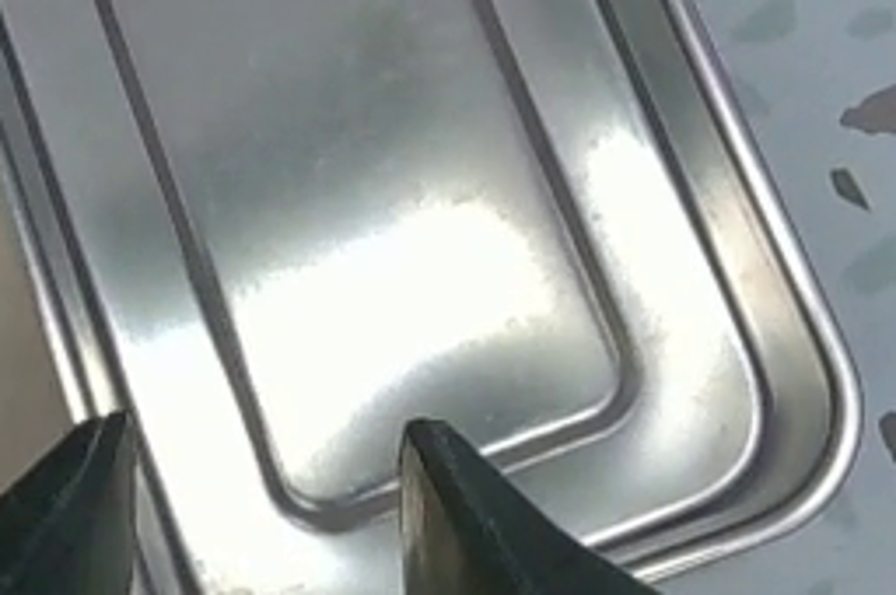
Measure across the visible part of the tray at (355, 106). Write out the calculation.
True size ≈ 15.7 cm
Edge pixels: (26, 250), (688, 10)
Apparent size = √((688 − 26)² + (250 − 10)²) = 704 px
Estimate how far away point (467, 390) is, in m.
0.333
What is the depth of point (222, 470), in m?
0.334
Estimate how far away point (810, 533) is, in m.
0.321
